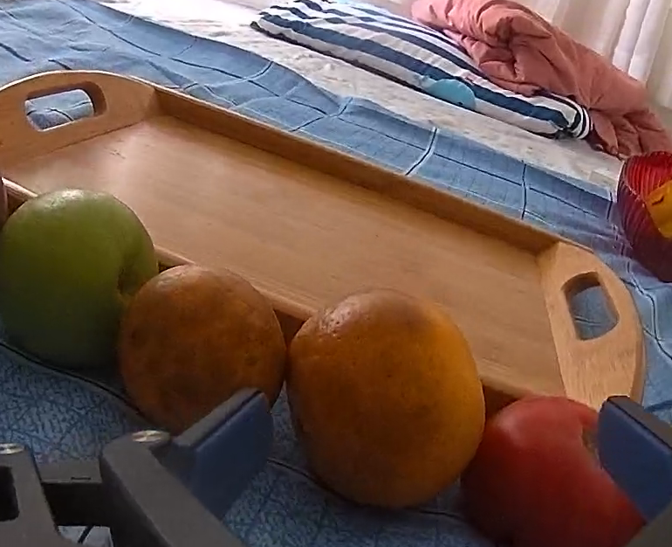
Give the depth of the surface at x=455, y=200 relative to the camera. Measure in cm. 45.3 centimeters
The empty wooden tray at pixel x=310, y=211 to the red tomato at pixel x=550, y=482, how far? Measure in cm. 24.6 centimeters
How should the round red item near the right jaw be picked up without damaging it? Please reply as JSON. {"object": "round red item", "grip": "gentle, around its sides", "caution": "avoid squeezing hard, as it could bruise or split"}
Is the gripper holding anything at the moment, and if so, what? No, its jaws are open and it isn't holding anything.
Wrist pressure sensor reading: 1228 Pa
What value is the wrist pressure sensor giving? The wrist pressure sensor reads 1228 Pa.
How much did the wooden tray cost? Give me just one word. Unknown
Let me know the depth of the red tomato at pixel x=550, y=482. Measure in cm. 17.6 centimeters
